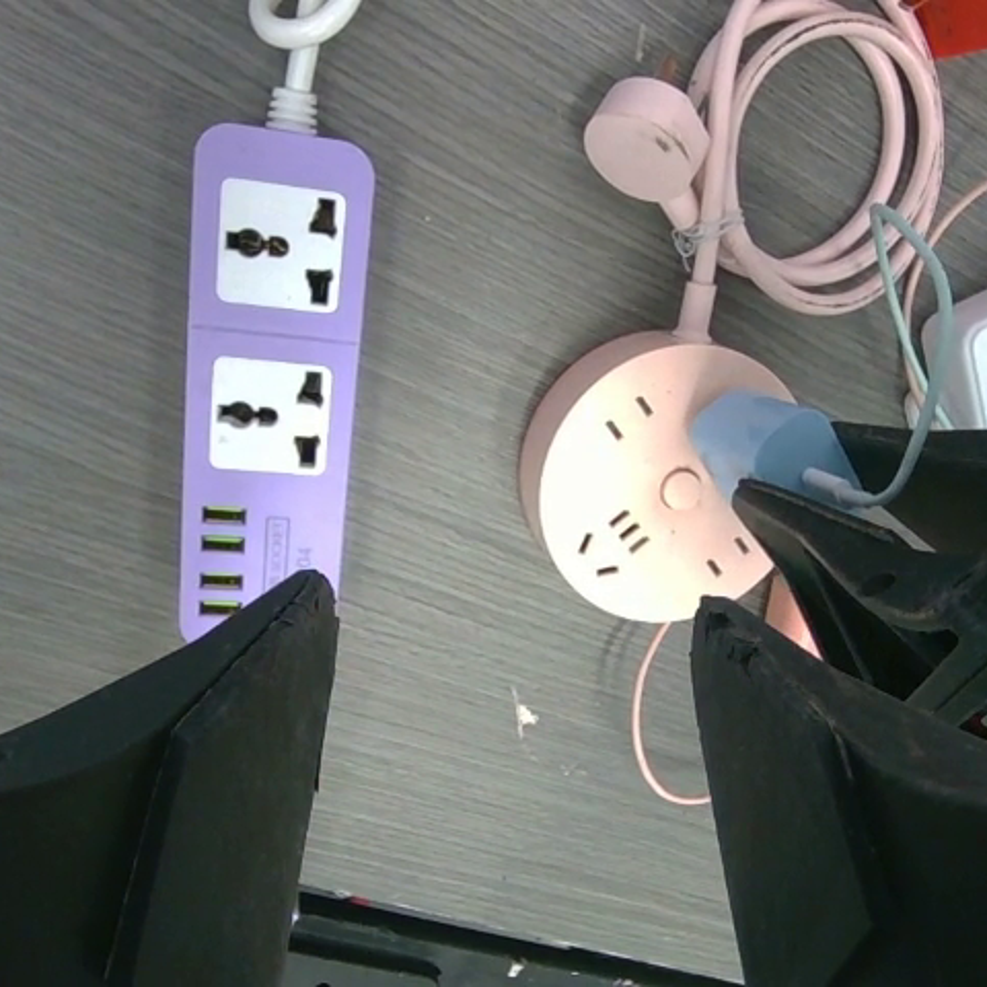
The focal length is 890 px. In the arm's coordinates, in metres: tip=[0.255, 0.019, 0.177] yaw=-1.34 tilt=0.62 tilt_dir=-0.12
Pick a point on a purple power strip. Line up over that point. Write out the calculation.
Purple power strip: at (280, 184)
Spot straight below the gripper: (405, 412)
Error right in the image ≈ -0.035 m
Error up in the image ≈ 0.072 m
Image right, in the arm's axes = (cos(yaw), sin(yaw)) = (cos(-1.34), sin(-1.34)) = (0.229, -0.973)
Image up, in the arm's axes = (-sin(yaw), cos(yaw)) = (0.973, 0.229)
Move = error right · image right + error up · image up = -0.035 · (0.229, -0.973) + 0.072 · (0.973, 0.229) = (0.062, 0.051) m
Goal = tip + move = (0.255, 0.019) + (0.062, 0.051) = (0.317, 0.070) m
Length of the move = √(0.062² + 0.051²) = 0.080 m
Lined up before the move (within 0.02 m)? 0.080 ≥ 0.02, so no
